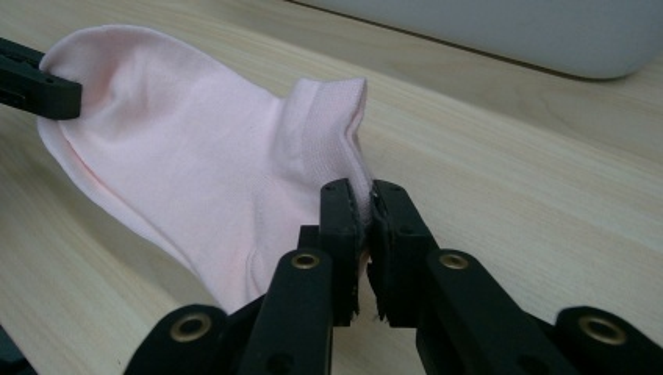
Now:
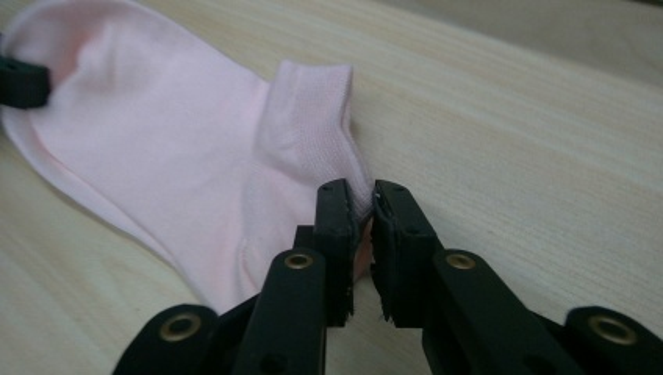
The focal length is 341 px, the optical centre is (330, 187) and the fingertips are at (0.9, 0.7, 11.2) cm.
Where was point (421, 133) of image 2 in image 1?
[390, 164]
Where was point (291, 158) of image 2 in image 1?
[298, 167]
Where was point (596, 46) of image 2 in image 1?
[523, 105]
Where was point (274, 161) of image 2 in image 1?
[283, 171]
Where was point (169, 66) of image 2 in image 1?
[192, 89]
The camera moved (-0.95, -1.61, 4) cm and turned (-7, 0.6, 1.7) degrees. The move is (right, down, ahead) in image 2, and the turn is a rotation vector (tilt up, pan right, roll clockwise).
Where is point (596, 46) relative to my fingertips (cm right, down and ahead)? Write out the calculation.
Same point in image 1: (523, 105)
Lens distortion: small
Corrected for the turn = (523, 105) rotated by (7, -0.6, -1.7) degrees = (523, 54)
Shift in x = 523 - 596 = -73 px
Pixels from centre = 523 - 330 = 193 px
Depth = (focal length * move right - pixels from centre * move ahead) / shift = (341 * (-0.95) - 193 * 4) / (-73) = (-323.95 - 772) / (-73) = -1095.95 / (-73) = 15.0 cm
Right of the camera = (x - centre x) * depth / focal length = (596 - 330) * 15.0 / 341 = 11.7 cm
Down from the camera = (y - centre y) * depth / focal length = (46 - 187) * 15.0 / 341 = -6.2 cm
From the fingertips = (right, down, depth) - fingertips = (11.7, -6.2, 15.0) - (0.9, 0.7, 11.2) = (10.8, -6.9, 3.8) cm
Between the fingers? no
